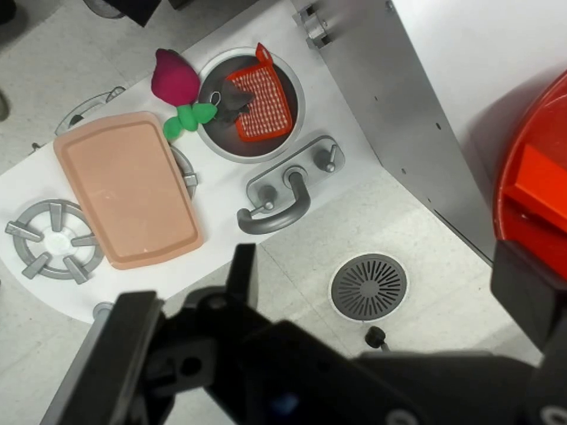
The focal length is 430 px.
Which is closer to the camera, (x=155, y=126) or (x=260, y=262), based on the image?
(x=155, y=126)

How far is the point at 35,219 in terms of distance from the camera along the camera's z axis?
656 millimetres

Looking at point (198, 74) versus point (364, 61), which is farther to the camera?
point (198, 74)

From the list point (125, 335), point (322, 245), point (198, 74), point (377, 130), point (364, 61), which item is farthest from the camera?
point (322, 245)

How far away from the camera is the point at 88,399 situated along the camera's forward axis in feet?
0.27

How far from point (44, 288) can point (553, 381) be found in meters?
0.77

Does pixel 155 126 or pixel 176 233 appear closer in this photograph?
pixel 155 126

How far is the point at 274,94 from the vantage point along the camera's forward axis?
62.3 cm

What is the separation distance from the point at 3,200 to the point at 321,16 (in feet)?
1.73

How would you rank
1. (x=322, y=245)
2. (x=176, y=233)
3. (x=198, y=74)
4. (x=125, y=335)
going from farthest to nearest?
(x=322, y=245)
(x=176, y=233)
(x=198, y=74)
(x=125, y=335)

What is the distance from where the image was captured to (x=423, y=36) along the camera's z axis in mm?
246

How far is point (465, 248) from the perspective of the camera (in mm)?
1215

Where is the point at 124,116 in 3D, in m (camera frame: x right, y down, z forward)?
(-0.216, -0.131, 0.600)

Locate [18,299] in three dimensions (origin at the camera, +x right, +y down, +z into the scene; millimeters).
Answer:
(-727, 240, 1219)

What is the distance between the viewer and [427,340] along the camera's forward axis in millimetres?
1329

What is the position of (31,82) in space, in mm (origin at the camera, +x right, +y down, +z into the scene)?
(-569, -293, 1000)

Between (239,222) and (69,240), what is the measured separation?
0.29 meters

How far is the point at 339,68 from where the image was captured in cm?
51.2

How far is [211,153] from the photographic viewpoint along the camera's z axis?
2.132 ft

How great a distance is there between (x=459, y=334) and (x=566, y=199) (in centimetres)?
120.7

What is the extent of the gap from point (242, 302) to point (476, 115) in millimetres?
216

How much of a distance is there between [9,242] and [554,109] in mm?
715

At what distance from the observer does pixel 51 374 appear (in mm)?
1316
